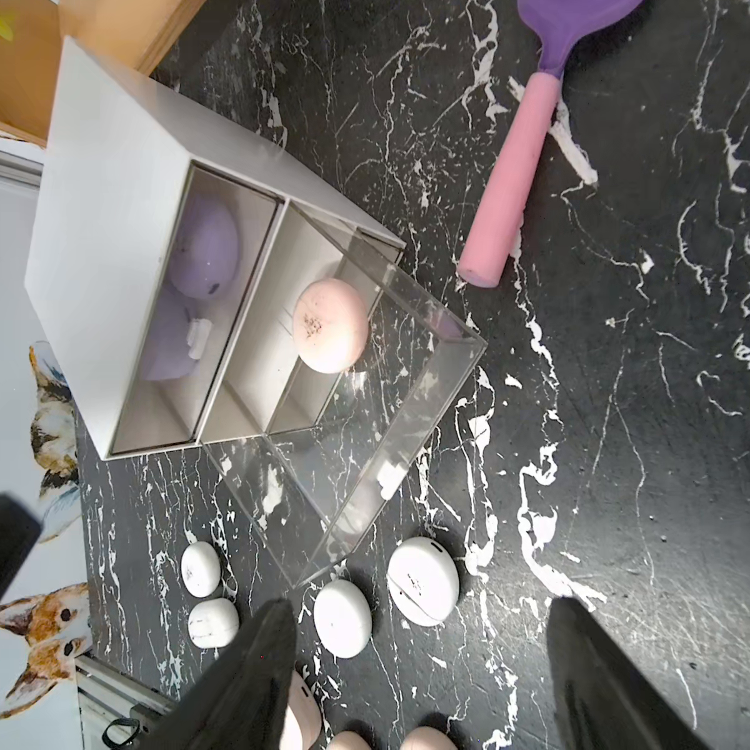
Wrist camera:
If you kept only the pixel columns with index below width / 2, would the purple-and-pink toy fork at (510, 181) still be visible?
no
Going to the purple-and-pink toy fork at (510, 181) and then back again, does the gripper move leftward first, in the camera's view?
no
